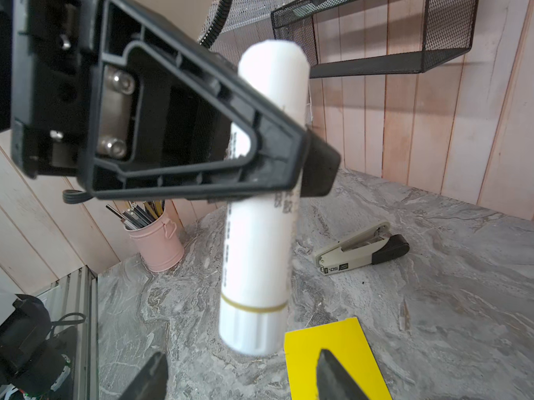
<question>Which side, left or right, should the arm veer to avoid clipping the grey stapler?</question>
<answer>Left</answer>
<question>As the wrist camera sees it, which direction, right or left, takes the gripper away from contact with the grey stapler?</question>
<answer>Left</answer>
